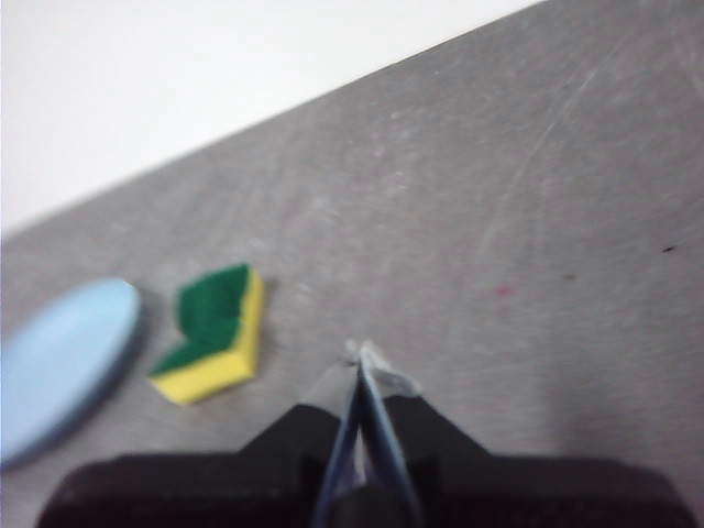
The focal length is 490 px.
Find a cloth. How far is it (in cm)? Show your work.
Pixel: (215, 333)
Endpoints: (192, 403), (241, 264)
Size in the image = √((241 − 192)² + (403 − 264)²) = 147 px
Real size ≈ 11.0 cm
Distance from the camera = focal length × real size / size in the image = 490 × 11.0 / 147 = 36.7 cm
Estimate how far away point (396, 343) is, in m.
0.30
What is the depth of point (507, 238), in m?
0.33
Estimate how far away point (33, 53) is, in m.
0.74
